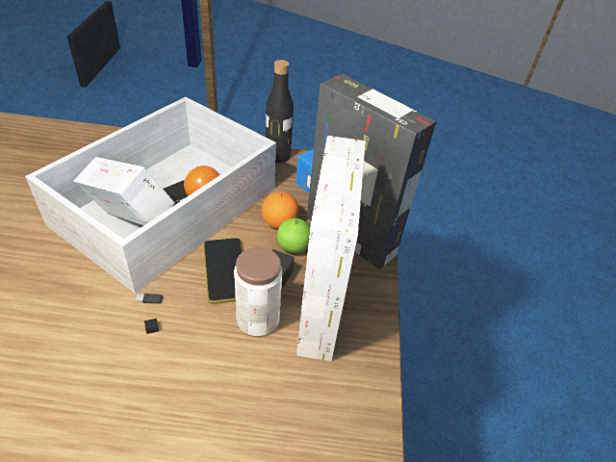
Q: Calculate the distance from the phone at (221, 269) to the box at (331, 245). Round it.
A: 35cm.
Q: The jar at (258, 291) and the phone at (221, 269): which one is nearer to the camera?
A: The jar.
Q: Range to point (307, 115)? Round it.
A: 265cm.
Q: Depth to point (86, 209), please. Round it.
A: 98cm.
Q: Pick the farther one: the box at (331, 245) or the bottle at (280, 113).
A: The bottle.
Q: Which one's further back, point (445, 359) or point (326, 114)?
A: Point (445, 359).
